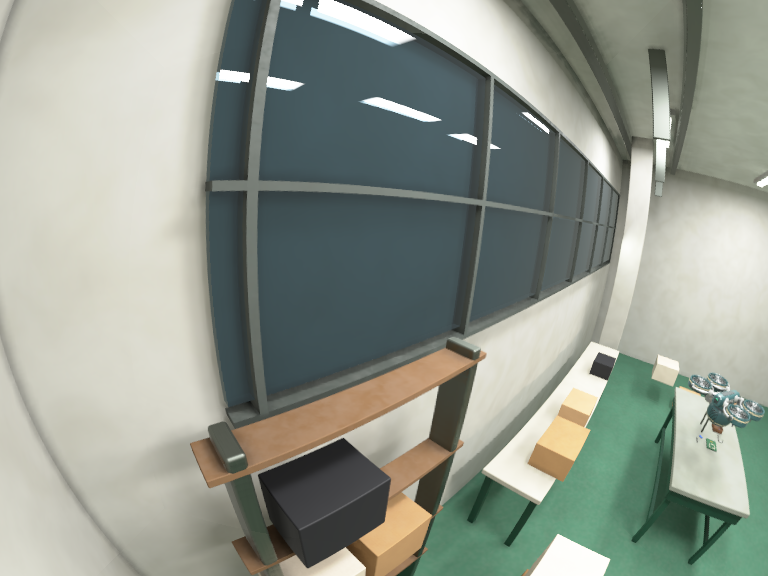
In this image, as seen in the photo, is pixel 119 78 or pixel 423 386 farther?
pixel 423 386

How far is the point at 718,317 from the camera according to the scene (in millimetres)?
3840

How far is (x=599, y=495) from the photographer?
90.73 inches

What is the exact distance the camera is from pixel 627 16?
111.7 cm

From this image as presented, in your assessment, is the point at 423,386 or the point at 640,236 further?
the point at 640,236

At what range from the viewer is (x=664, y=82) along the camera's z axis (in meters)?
1.35

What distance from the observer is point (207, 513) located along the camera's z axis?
0.87 metres

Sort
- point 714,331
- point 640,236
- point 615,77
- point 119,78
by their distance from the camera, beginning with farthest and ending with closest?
point 714,331, point 640,236, point 615,77, point 119,78

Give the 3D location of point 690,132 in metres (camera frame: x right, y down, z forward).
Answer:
(3.784, -1.920, 2.398)

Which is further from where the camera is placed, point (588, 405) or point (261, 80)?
point (588, 405)

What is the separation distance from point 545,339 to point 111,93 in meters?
3.53

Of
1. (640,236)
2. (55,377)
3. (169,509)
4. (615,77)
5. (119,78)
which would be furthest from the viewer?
(640,236)

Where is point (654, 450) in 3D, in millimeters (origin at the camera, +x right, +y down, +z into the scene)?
(3440, 2066, 2750)

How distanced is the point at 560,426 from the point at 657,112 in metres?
2.46

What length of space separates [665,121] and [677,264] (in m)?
4.82

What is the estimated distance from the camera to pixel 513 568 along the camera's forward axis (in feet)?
5.63

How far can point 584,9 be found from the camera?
48.97 inches

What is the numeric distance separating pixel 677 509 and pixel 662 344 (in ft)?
13.50

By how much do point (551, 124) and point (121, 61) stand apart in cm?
224.0

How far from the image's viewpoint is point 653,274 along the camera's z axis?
486.7 centimetres

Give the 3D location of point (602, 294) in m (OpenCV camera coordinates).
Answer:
(4.502, 0.134, 5.663)

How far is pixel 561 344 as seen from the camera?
3680 mm

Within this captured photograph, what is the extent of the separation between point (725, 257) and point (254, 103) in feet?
24.02
